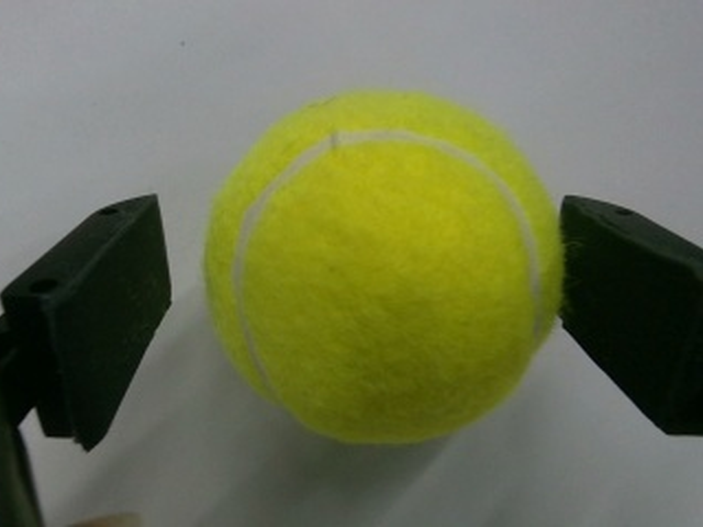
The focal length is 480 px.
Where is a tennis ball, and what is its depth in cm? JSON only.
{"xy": [383, 264], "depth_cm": 6.4}
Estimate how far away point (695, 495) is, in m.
0.119
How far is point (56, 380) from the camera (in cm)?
6.8
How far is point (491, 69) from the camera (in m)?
0.160
